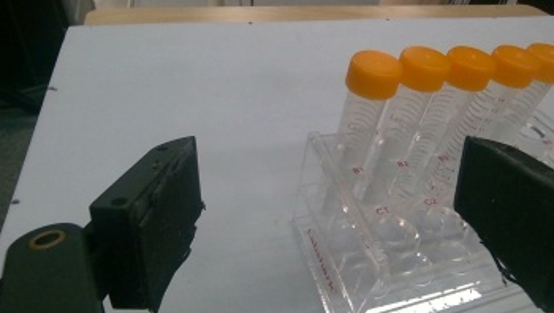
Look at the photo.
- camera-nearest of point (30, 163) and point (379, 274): Point (379, 274)
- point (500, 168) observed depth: 3.2 inches
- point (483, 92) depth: 6.3 inches
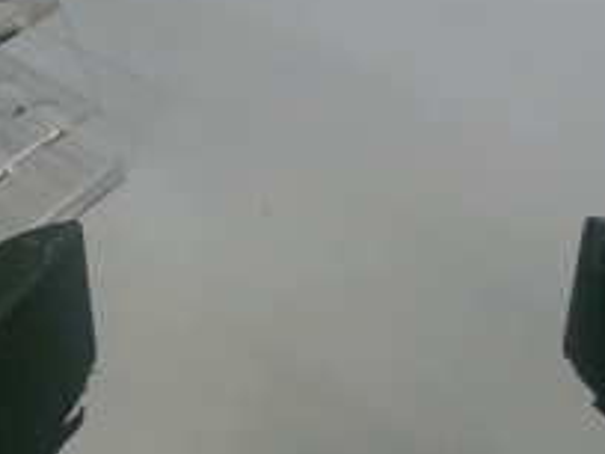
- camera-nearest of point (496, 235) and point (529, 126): Point (496, 235)
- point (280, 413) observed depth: 6.7 inches
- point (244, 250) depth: 8.2 inches
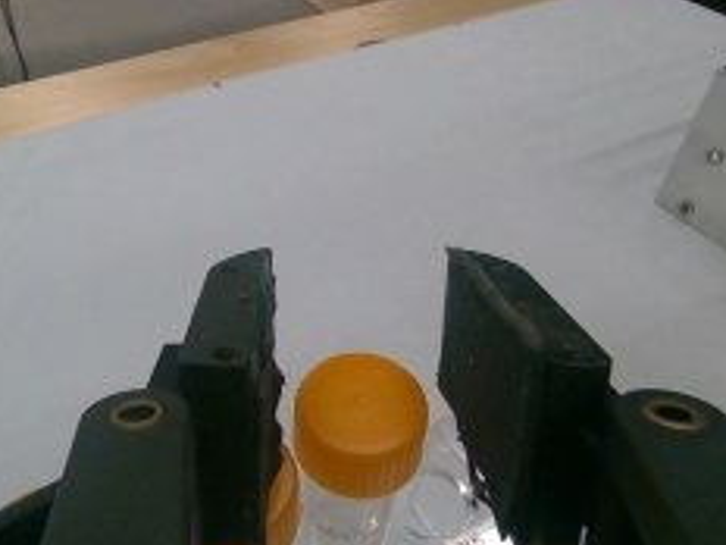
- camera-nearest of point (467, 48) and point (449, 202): Point (449, 202)
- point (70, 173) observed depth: 13.5 inches
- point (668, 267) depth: 13.0 inches
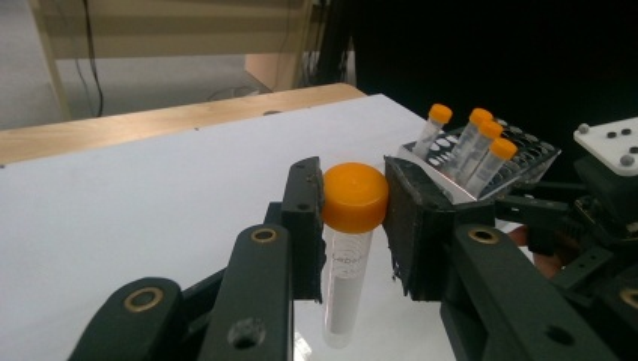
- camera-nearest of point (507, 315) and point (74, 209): Point (507, 315)
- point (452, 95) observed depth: 47.0 inches
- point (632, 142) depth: 7.5 inches
